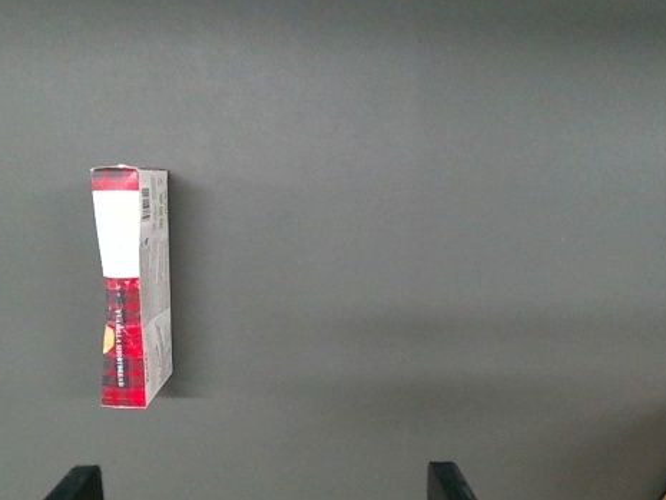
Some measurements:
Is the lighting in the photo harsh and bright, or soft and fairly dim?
soft and fairly dim

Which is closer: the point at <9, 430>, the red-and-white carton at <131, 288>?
the red-and-white carton at <131, 288>

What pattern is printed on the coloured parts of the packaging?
red and black plaid

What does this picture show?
A narrow red plaid and white box sits on the left of a plain grey surface, with two dark gripper tips at the bottom edge.

